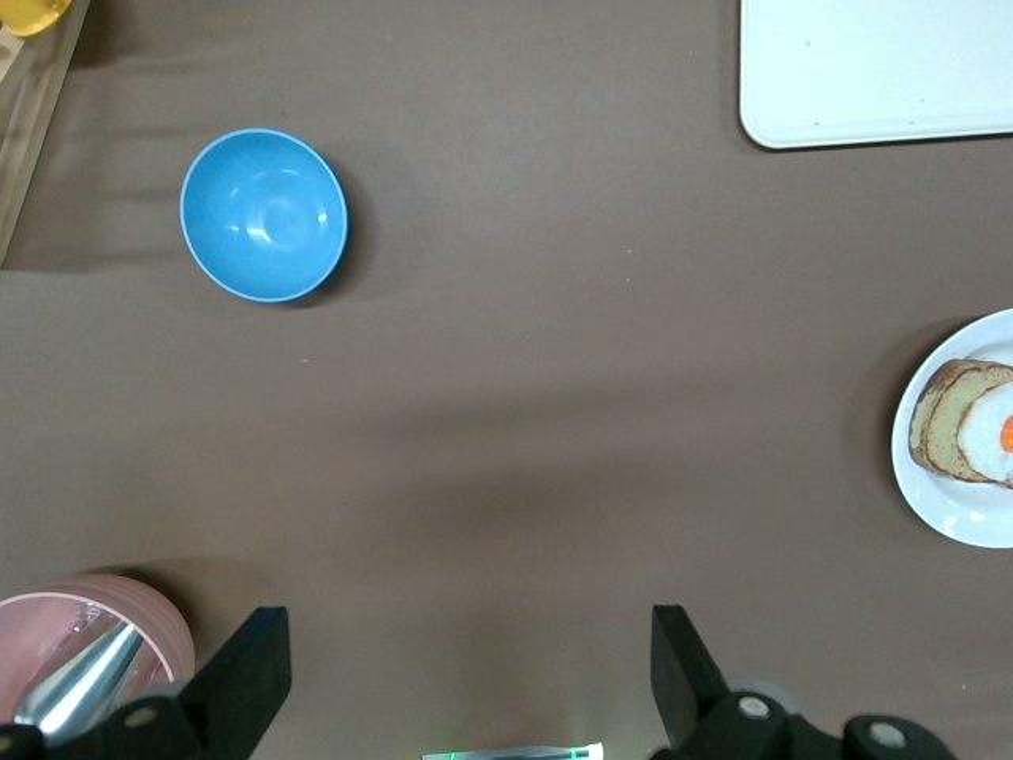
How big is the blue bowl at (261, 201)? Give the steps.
True size ≈ 13.7 cm
Edges: (264, 129), (264, 301)
Size in pixels = 301 - 129 = 172 px
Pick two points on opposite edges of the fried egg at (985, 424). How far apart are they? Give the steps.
True size ≈ 7.5 cm
Edges: (985, 393), (985, 475)
Size in pixels = 475 - 393 = 82 px
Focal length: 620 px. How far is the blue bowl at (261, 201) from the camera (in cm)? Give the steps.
Distance from the camera = focal length · true size / size in pixels = 620 · 13.7 / 172 = 49.4 cm
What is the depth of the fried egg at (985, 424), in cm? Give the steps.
Distance from the camera = focal length · true size / size in pixels = 620 · 7.5 / 82 = 56.7 cm
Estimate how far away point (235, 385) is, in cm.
57.3
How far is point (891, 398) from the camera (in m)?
0.564
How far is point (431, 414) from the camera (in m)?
0.575
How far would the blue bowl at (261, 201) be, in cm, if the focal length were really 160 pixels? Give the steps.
Distance from the camera = focal length · true size / size in pixels = 160 · 13.7 / 172 = 12.7 cm
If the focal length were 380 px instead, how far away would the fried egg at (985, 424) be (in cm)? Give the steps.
Distance from the camera = focal length · true size / size in pixels = 380 · 7.5 / 82 = 34.8 cm
